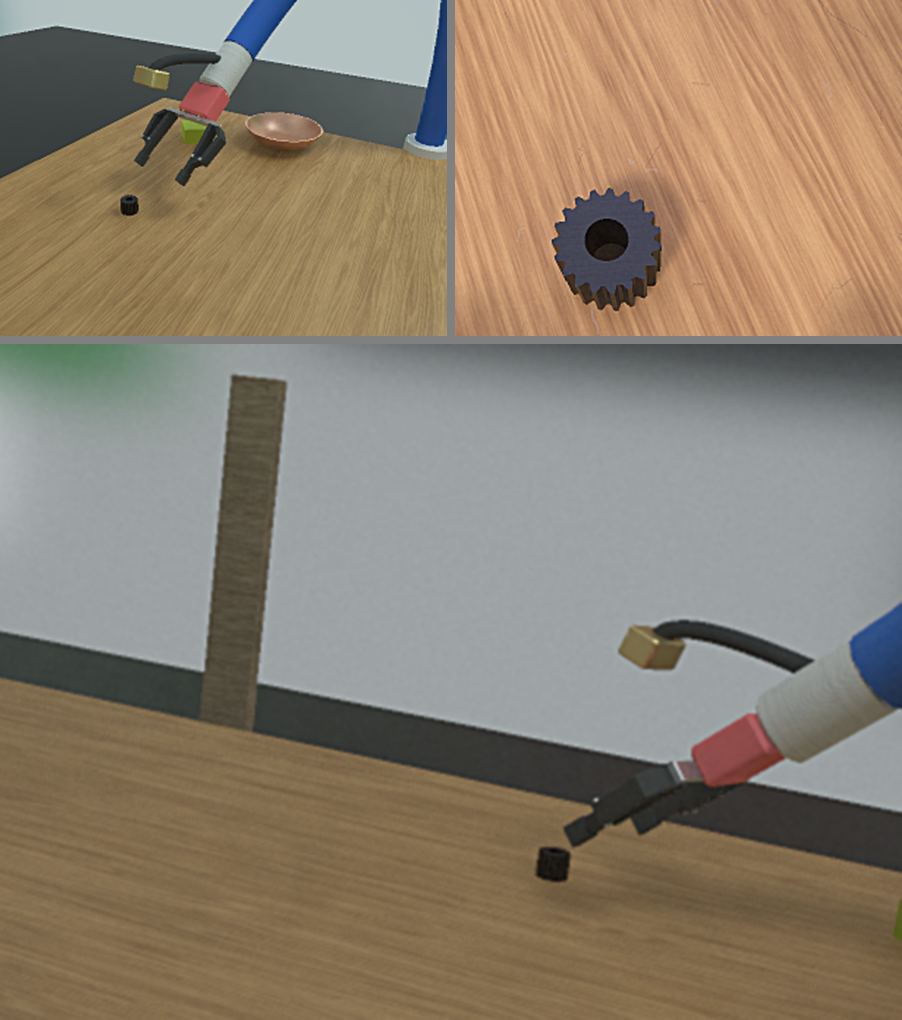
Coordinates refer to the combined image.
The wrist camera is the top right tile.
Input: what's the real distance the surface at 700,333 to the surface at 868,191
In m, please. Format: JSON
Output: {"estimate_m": 0.06}
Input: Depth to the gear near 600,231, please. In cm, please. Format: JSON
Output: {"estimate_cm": 17}
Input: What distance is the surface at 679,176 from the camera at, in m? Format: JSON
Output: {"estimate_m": 0.19}
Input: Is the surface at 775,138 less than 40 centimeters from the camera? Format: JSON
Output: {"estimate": true}
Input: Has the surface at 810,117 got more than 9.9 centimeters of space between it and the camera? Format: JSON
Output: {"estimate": true}
